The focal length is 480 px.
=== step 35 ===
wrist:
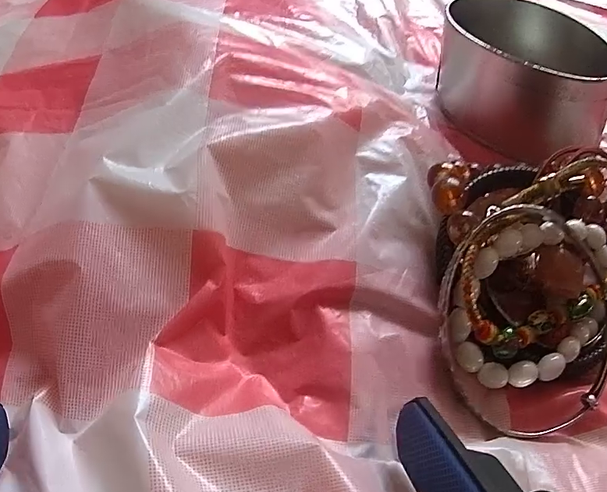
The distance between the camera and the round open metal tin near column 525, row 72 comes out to 18 centimetres.
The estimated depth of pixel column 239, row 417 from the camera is 11 centimetres.
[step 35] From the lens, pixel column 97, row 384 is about 11 centimetres away.
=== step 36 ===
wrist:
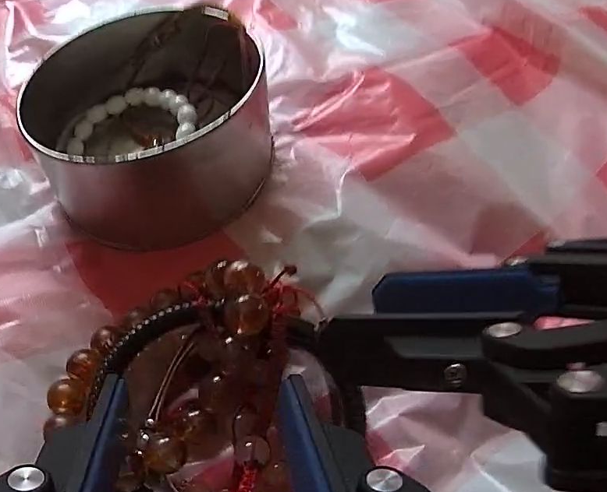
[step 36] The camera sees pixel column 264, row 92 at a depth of 17 centimetres.
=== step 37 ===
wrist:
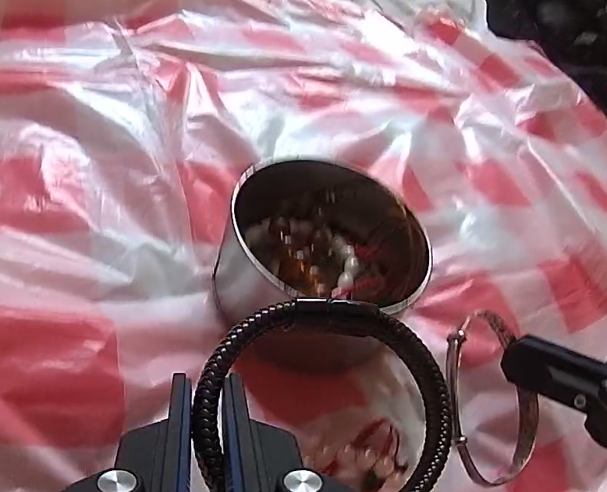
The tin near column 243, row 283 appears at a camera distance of 20 centimetres.
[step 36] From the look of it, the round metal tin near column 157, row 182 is 15 centimetres from the camera.
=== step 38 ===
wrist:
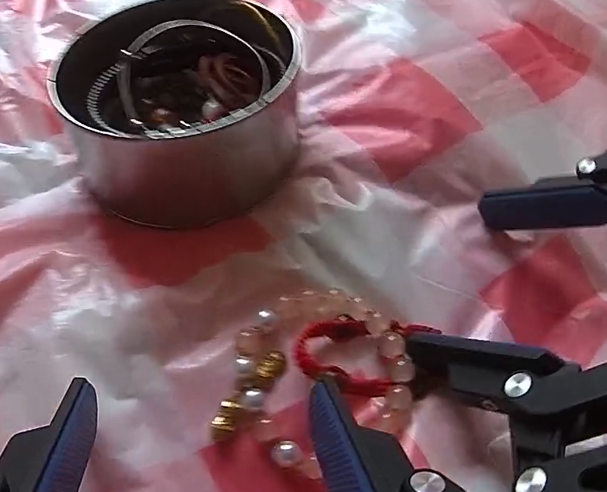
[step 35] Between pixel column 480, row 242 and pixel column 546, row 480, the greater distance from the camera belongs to pixel column 480, row 242.
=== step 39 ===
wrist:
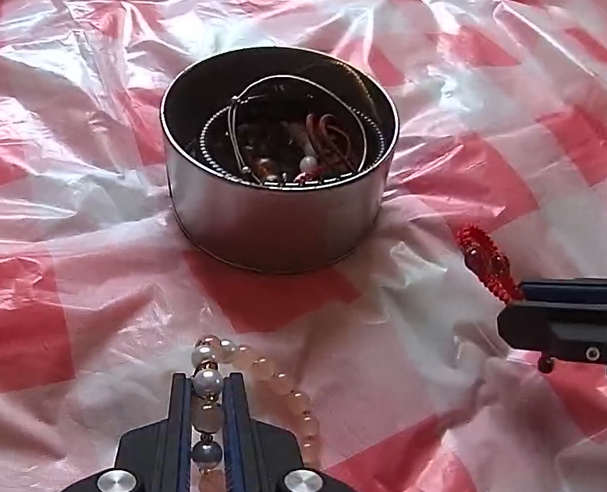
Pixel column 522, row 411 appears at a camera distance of 17 centimetres.
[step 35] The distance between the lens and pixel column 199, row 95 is 16 centimetres.
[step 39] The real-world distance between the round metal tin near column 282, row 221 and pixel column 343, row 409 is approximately 7 centimetres.
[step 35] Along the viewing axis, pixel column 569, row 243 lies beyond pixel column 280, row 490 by 5 centimetres.
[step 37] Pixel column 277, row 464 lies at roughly 9 centimetres from the camera.
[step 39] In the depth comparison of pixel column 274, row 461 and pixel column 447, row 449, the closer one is pixel column 274, row 461.
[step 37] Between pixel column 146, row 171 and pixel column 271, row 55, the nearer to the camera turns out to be pixel column 146, row 171.
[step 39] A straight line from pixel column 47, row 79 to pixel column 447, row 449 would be 26 centimetres long.
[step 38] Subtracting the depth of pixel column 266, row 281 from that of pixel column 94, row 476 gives -5 centimetres.
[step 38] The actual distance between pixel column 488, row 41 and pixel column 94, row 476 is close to 28 centimetres.
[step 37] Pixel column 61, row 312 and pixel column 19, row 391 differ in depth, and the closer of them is pixel column 19, row 391.
